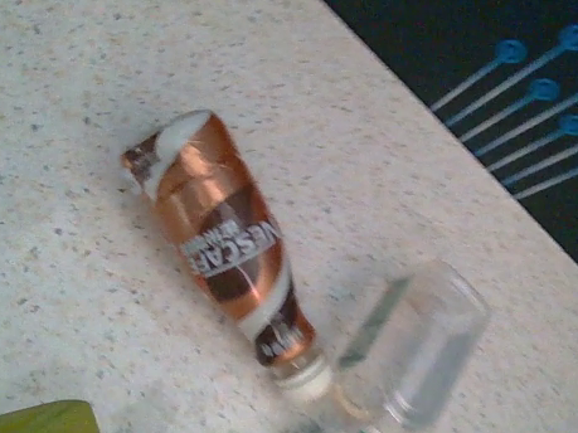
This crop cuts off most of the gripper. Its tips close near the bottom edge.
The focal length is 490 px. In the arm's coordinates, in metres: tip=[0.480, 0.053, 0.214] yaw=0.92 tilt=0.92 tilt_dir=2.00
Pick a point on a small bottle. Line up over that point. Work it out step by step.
Small bottle: at (189, 170)
Going straight down, the gripper lands at: (145, 411)
Offset right in the image ≈ -0.004 m
Offset up in the image ≈ 0.110 m
Image right, in the arm's axes = (cos(yaw), sin(yaw)) = (cos(0.92), sin(0.92)) = (0.606, 0.796)
Image up, in the arm's axes = (-sin(yaw), cos(yaw)) = (-0.796, 0.606)
Move = offset right · image right + offset up · image up = -0.004 · (0.606, 0.796) + 0.110 · (-0.796, 0.606) = (-0.090, 0.063) m
New position = tip + move = (0.480, 0.053) + (-0.090, 0.063) = (0.390, 0.116) m
Length of the move = √((-0.090)² + 0.063²) = 0.110 m
Lined up to begin with (within 0.02 m)? 0.110 ≥ 0.02, so no
